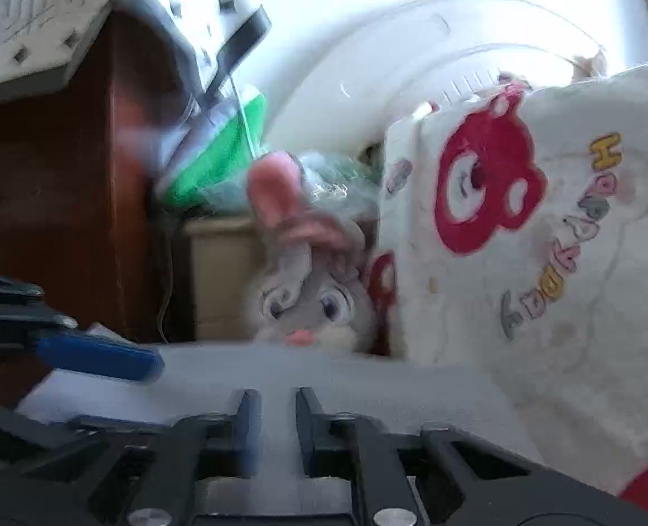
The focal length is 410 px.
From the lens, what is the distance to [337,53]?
965mm

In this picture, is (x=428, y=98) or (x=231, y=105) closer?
(x=231, y=105)

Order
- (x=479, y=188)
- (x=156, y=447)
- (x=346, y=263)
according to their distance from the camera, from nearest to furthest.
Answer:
(x=156, y=447)
(x=479, y=188)
(x=346, y=263)

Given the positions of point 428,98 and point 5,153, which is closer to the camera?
point 5,153

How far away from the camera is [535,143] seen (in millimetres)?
446

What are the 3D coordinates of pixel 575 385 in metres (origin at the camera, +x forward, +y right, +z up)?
(0.327, 0.242, -0.107)

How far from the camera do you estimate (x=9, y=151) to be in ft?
1.118

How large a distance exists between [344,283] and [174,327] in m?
0.330

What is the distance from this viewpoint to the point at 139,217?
525mm

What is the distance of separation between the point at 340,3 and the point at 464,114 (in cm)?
60.7

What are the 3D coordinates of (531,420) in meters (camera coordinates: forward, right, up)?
(0.373, 0.222, -0.157)

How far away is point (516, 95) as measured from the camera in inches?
19.70

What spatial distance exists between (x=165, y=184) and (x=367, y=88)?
62.6 centimetres

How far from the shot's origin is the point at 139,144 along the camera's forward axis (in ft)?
1.677

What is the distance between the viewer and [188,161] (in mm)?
619

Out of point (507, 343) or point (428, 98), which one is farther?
point (428, 98)

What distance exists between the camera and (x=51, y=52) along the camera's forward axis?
0.255 metres

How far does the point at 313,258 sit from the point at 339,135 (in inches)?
20.84

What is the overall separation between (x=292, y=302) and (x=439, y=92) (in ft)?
2.551

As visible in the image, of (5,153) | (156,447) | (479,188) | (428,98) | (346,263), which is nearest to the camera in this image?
(156,447)

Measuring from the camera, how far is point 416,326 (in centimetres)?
57.5

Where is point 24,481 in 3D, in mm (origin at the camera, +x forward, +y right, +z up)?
(51, -51, -37)

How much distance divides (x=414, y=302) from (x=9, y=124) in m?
0.569
